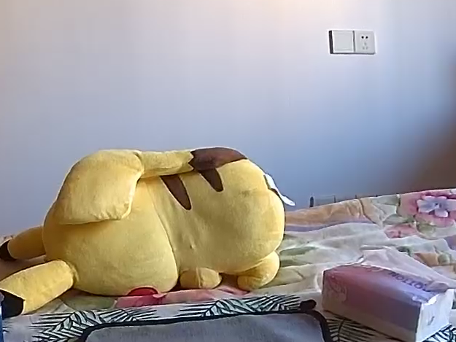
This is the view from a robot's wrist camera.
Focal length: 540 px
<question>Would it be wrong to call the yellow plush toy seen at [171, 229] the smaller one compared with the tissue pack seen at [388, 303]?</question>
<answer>yes</answer>
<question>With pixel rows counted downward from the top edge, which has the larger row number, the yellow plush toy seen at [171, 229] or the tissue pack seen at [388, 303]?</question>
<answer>the tissue pack</answer>
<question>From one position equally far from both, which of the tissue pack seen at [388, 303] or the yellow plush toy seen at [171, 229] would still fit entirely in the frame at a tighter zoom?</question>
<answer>the tissue pack</answer>
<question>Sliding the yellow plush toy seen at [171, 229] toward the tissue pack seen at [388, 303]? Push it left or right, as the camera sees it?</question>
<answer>right</answer>
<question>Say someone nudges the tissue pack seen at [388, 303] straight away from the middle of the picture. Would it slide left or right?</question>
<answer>right</answer>
